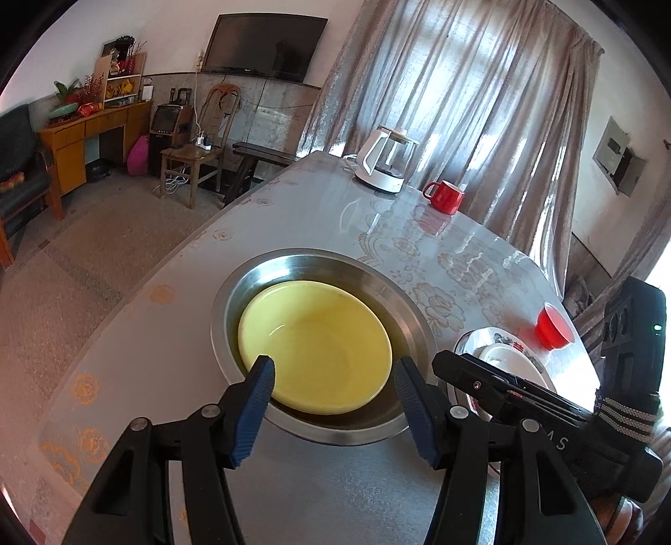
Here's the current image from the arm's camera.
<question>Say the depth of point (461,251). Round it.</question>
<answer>54 cm</answer>
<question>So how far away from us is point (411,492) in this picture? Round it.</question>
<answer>15 cm</answer>
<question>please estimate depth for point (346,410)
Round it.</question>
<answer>15 cm</answer>
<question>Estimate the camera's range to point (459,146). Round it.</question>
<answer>146 cm</answer>
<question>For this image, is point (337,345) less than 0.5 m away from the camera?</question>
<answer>yep</answer>
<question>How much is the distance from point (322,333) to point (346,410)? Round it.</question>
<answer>9 cm</answer>
